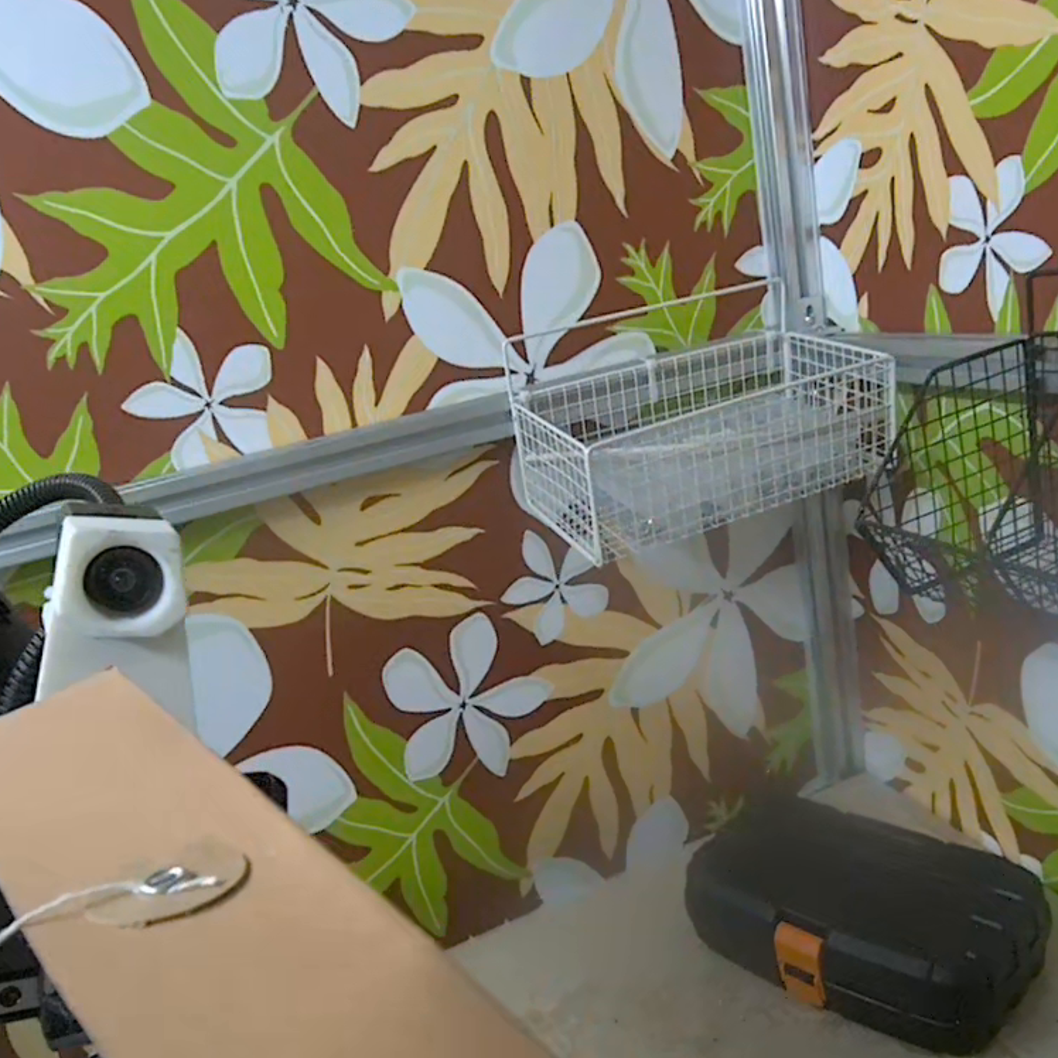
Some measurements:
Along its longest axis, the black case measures 9.9 in.
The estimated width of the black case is 5.7 in.
